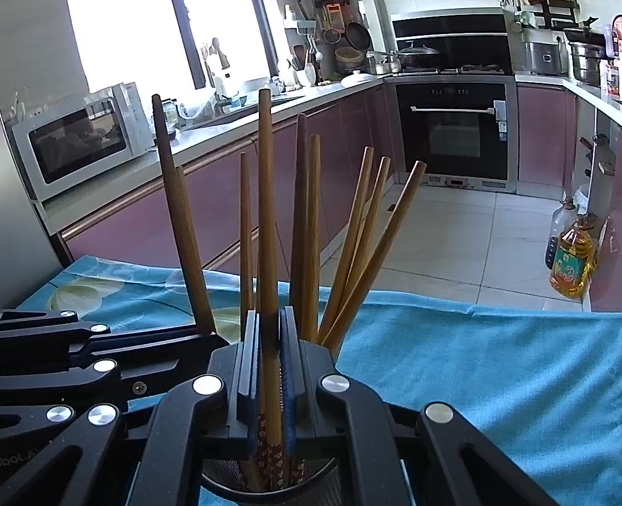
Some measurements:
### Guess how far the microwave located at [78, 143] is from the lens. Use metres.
About 0.762 m.

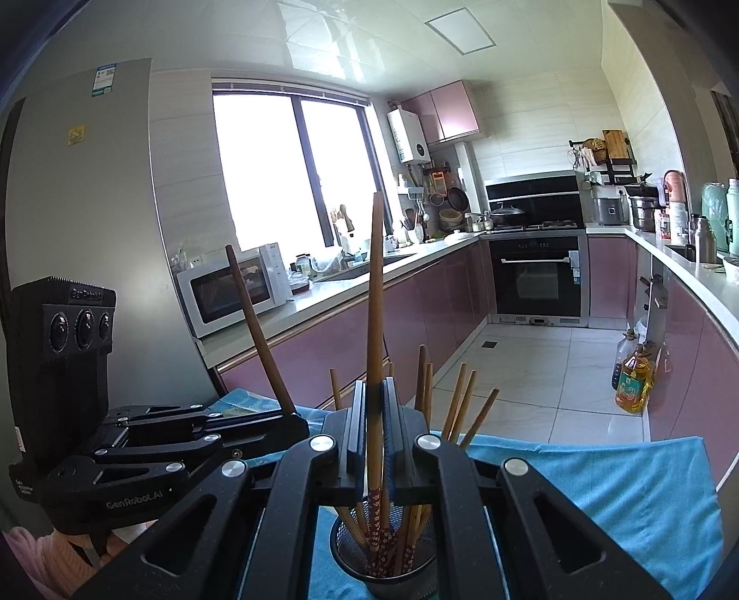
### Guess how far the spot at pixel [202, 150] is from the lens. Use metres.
About 1.082 m.

